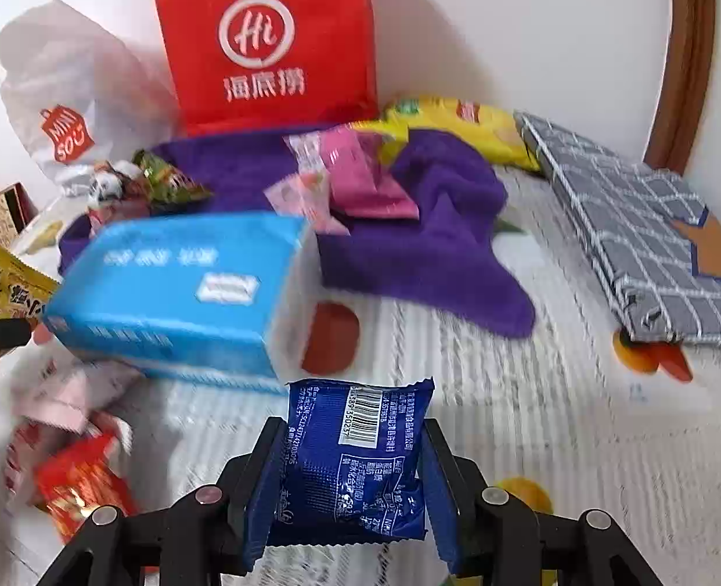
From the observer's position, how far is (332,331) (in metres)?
0.205

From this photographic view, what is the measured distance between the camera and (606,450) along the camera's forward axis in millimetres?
142

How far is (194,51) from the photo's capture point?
0.302 meters

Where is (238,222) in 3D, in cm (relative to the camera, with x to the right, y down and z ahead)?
(-6.5, -3.9, 18.2)

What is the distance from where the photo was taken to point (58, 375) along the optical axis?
14.2 centimetres

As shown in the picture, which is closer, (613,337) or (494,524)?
(494,524)

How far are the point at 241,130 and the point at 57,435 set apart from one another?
1.175 ft

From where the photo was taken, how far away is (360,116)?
13.78 inches

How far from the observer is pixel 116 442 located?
13.0 cm

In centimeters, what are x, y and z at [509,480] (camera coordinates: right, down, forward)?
(7.1, 8.5, 14.0)

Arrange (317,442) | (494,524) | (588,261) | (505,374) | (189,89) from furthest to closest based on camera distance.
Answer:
(189,89) > (588,261) > (505,374) > (317,442) > (494,524)

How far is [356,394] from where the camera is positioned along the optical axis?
118 millimetres

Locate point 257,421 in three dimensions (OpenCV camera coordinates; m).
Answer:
(-0.052, 0.063, 0.165)

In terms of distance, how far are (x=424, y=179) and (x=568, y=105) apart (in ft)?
1.106

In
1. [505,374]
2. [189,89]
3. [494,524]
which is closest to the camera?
[494,524]

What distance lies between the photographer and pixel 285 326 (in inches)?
6.13

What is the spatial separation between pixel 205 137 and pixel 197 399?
329 millimetres

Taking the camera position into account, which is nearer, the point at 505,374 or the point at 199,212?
the point at 505,374

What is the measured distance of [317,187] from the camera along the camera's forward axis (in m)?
0.248

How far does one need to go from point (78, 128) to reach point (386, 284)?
44.6cm

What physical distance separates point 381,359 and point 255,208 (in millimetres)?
185

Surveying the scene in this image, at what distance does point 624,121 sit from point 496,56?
23.0 centimetres

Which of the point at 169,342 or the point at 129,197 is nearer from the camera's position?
the point at 169,342
